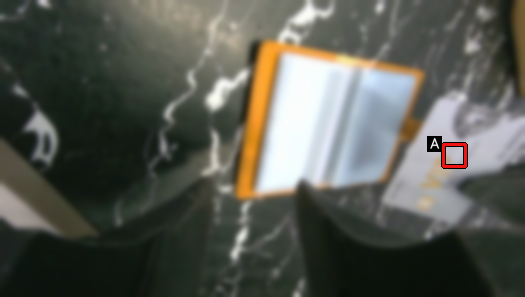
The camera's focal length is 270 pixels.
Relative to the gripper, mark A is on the right.
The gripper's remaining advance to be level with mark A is 2 cm.
